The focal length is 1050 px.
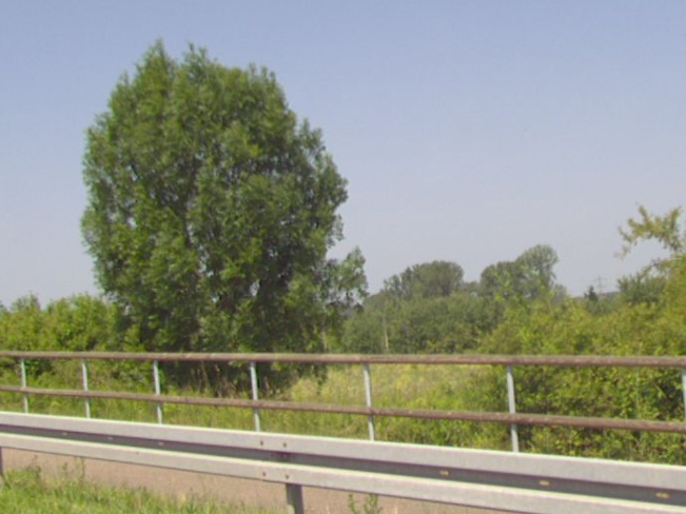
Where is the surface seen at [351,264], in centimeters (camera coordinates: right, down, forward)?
(15, 14, 1879)

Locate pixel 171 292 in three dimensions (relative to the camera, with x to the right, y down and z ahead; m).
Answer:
(-2.75, 0.56, 17.03)

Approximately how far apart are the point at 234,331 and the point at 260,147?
312 cm

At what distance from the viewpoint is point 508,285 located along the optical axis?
38.9 ft

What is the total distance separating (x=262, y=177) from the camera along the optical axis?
60.7ft

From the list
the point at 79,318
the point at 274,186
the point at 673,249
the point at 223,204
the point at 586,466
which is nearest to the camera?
the point at 586,466

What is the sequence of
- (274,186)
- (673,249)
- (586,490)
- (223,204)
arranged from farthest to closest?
(274,186), (223,204), (673,249), (586,490)

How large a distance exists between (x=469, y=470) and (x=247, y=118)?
29.2ft

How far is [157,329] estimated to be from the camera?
17.7 meters

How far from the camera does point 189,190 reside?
17.4 metres

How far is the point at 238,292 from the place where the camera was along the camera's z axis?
17201mm

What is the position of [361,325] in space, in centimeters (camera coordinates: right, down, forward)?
(37, 125, 1946)

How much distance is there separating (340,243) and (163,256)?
353cm

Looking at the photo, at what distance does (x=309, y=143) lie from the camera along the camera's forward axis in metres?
19.2

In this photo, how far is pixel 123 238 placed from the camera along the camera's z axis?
57.4ft

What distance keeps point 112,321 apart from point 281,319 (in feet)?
10.1

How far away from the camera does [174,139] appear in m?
16.8

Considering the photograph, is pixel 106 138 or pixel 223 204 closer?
pixel 223 204

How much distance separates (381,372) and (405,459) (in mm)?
1435

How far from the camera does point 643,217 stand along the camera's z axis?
11952 millimetres

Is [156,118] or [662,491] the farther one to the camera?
[156,118]

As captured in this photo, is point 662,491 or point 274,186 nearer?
point 662,491

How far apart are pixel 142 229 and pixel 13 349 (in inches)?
218
